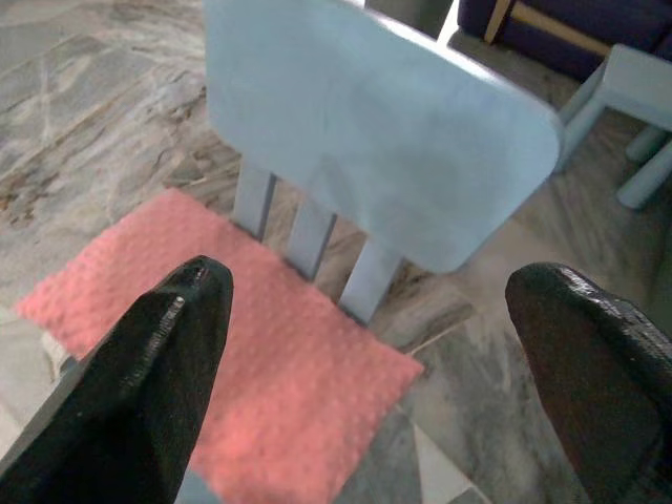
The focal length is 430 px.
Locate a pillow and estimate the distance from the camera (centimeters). (x=242, y=315), 46cm
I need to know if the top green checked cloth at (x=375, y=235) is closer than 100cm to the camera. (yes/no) I'd need a view that shows the top green checked cloth, and this one doesn't.
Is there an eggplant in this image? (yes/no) no
